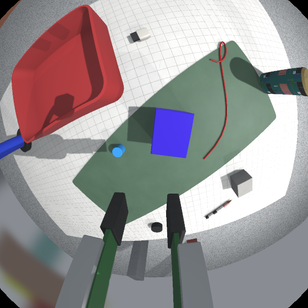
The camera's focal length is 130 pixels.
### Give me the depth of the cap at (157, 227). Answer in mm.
351 mm.

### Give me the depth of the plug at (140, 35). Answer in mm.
172 mm.

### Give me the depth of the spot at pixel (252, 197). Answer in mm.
314 mm.

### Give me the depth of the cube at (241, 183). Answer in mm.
244 mm.

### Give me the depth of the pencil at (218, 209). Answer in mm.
325 mm.

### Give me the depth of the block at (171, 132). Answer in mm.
184 mm.

